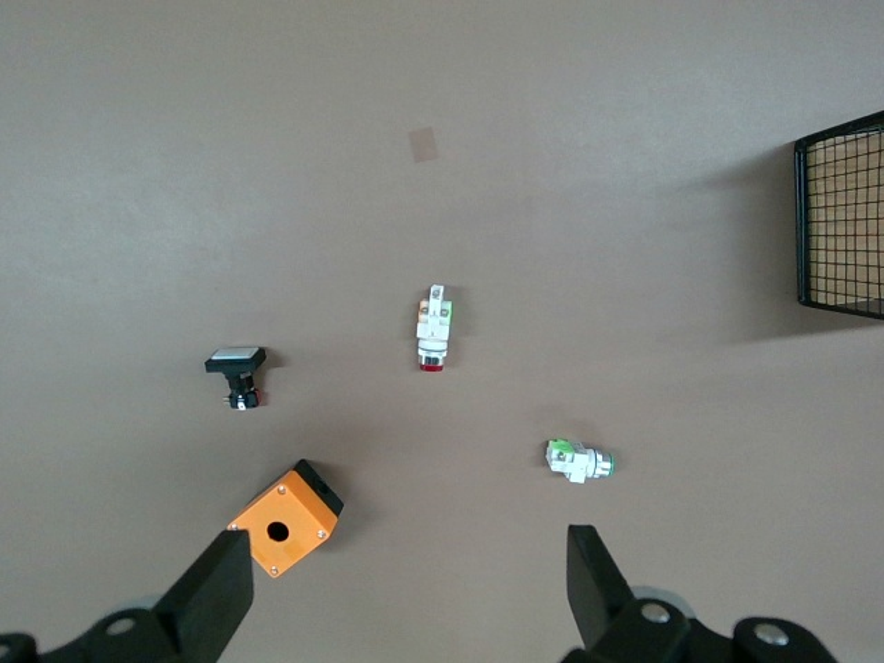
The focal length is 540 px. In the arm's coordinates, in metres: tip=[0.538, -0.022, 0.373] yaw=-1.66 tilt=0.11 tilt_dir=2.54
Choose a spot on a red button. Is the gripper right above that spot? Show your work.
Red button: at (434, 330)
Where the gripper would land: (456, 330)
Error right in the image ~ -0.020 m
Error up in the image ~ 0.006 m
Image right, in the arm's axes = (cos(yaw), sin(yaw)) = (cos(-1.66), sin(-1.66)) = (-0.089, -0.996)
Image up, in the arm's axes = (-sin(yaw), cos(yaw)) = (0.996, -0.089)
Move = error right * image right + error up * image up = -0.020 * (-0.089, -0.996) + 0.006 * (0.996, -0.089) = (0.008, 0.019) m
New position = tip + move = (0.538, -0.022) + (0.008, 0.019) = (0.546, -0.003) m
Length of the move = sqrt(0.008**2 + 0.019**2) = 0.021 m
Lined up (within 0.02 m)? 0.021 >= 0.02, so no
